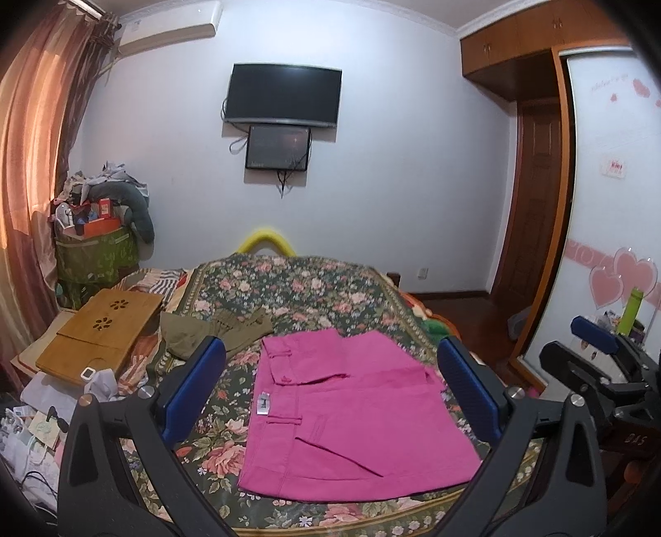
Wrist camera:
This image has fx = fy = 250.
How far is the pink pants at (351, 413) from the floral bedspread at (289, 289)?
0.62 metres
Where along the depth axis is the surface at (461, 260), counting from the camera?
2.12 metres
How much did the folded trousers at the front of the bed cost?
Can't tell from the photo
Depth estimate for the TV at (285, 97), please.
1.34 metres
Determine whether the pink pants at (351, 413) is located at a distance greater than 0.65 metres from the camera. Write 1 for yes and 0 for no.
0
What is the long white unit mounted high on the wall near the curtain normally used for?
Cooling or heating the room
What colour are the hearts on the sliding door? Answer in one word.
Pink
